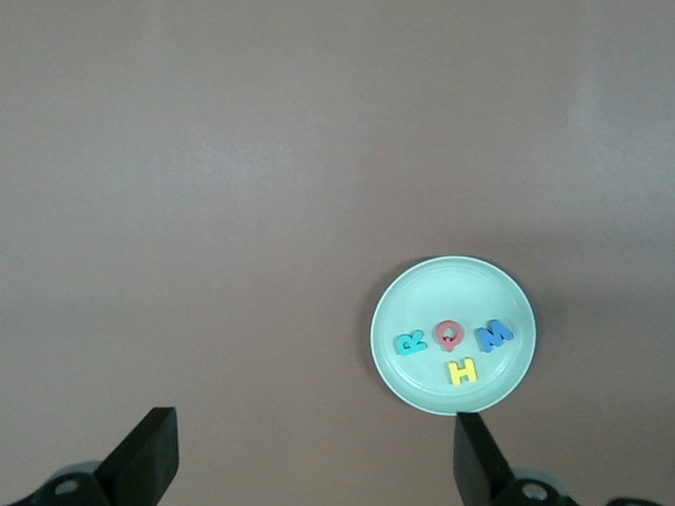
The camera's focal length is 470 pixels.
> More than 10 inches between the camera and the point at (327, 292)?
Yes
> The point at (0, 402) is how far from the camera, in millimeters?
Approximately 646 millimeters
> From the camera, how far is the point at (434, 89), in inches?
Approximately 22.1 inches
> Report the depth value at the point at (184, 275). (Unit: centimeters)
Approximately 60.9 centimeters
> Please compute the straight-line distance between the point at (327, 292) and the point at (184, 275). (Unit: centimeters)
Approximately 18.6 centimeters
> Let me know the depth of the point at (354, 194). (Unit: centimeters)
Approximately 58.2 centimeters
